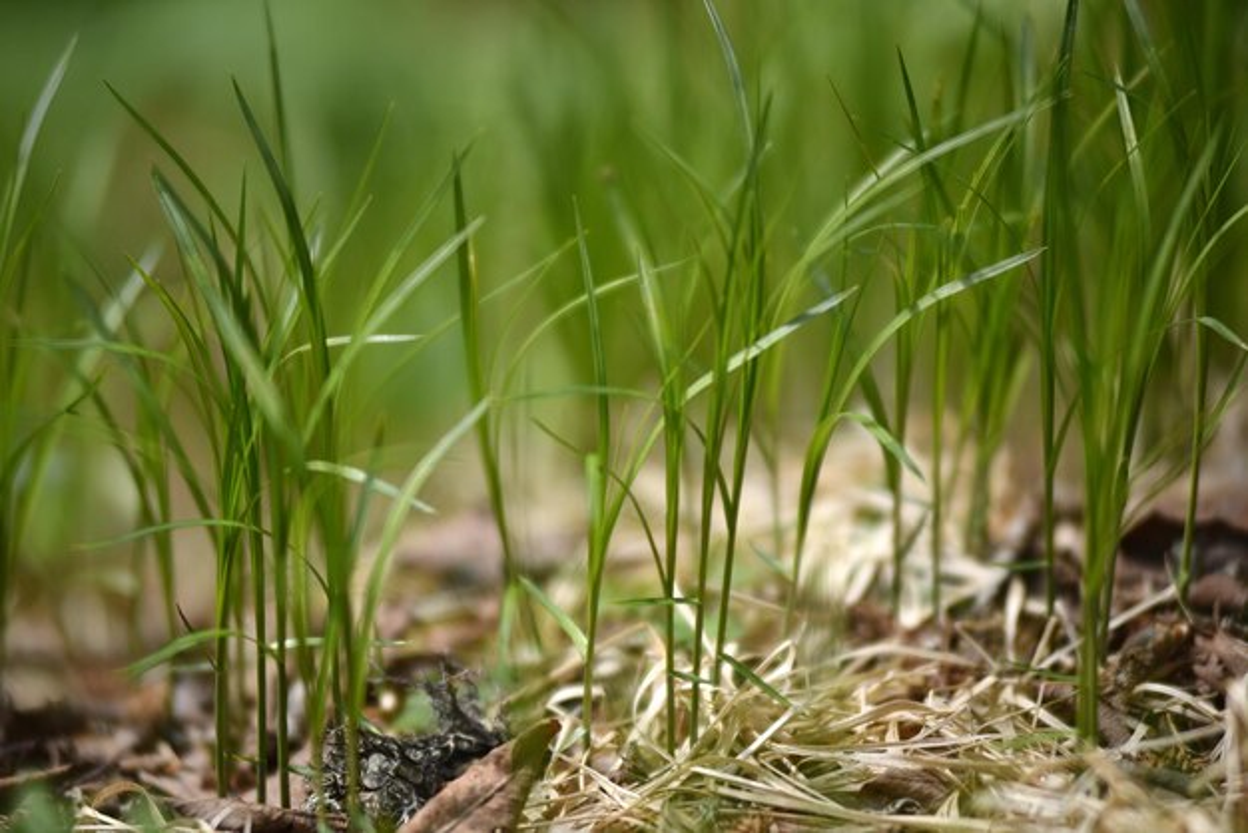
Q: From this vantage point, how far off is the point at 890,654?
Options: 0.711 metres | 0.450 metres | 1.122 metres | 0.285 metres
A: 0.450 metres
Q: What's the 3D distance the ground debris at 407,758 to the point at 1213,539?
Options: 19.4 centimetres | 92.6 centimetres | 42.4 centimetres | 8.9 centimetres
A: 19.4 centimetres
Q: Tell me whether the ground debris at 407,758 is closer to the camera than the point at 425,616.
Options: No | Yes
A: Yes
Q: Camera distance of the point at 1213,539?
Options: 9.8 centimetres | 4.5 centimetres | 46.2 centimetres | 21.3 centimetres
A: 46.2 centimetres
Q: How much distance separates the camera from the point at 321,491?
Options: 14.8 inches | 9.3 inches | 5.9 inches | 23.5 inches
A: 14.8 inches
